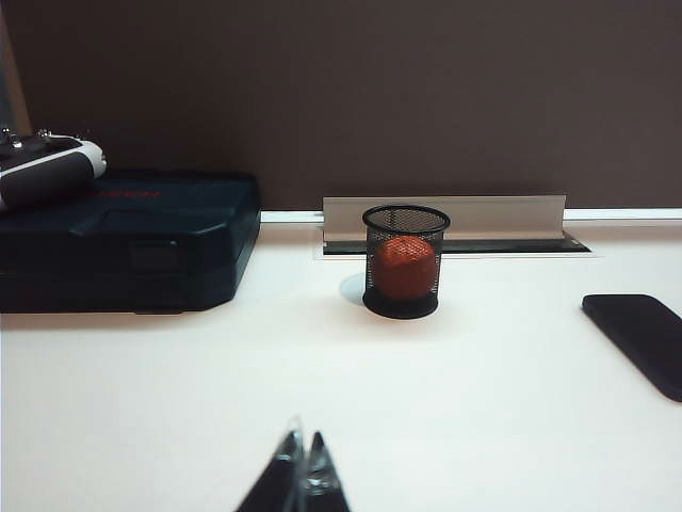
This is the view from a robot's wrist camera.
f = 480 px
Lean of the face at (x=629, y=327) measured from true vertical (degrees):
90°
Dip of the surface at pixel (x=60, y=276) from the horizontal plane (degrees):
87°
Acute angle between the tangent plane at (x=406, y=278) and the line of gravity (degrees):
1°
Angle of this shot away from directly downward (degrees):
67°
